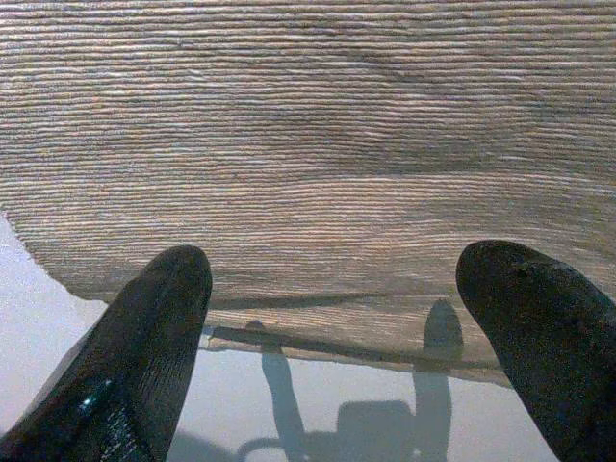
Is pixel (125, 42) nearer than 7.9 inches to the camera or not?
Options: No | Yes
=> Yes
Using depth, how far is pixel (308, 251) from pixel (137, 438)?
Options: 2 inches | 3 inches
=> 3 inches
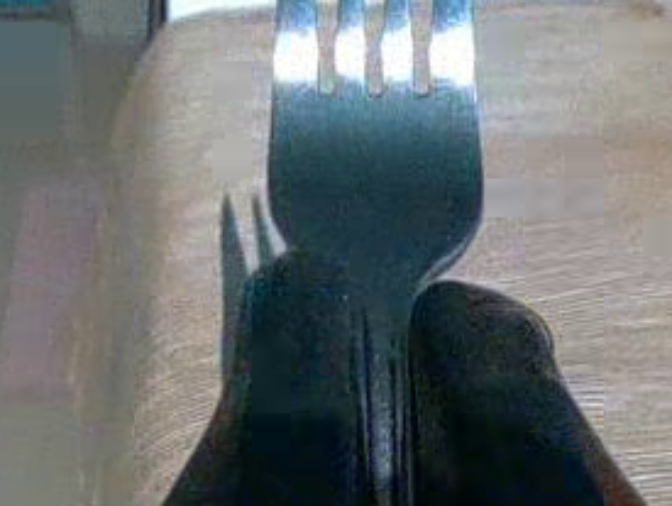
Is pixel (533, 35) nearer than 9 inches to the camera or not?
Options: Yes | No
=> No
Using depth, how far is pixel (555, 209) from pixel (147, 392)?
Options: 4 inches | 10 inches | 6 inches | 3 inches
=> 4 inches
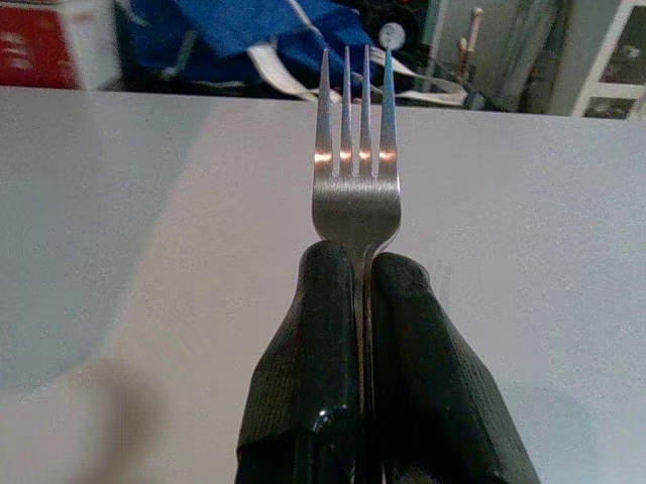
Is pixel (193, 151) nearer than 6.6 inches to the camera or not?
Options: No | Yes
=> No
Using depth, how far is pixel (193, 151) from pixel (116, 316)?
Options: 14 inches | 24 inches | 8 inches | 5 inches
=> 8 inches
